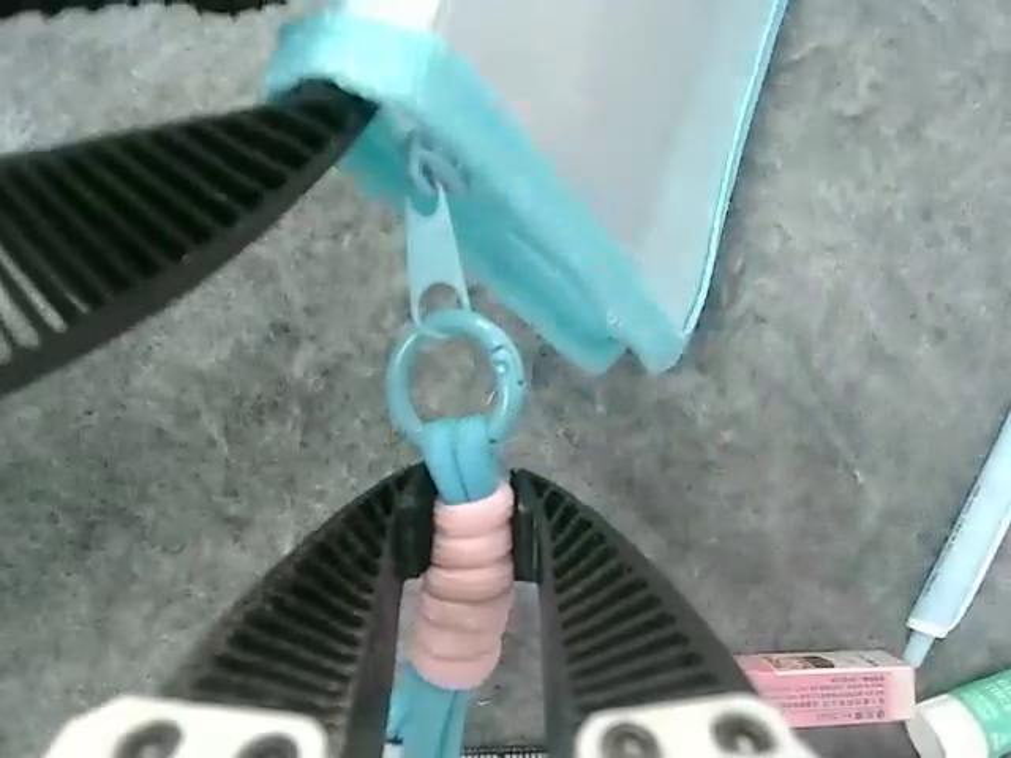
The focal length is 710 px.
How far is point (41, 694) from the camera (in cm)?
19.5
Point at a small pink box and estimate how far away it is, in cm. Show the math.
Position in the image: (820, 682)
Endpoints: (825, 653), (827, 725)
Size in the image = √((827 − 825)² + (725 − 653)²) = 72 px
Actual size ≈ 2.0 cm
Depth = focal length × actual size / size in the image = 710 × 2.0 / 72 = 19.7 cm
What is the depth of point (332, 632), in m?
0.089
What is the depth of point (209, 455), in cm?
20.3
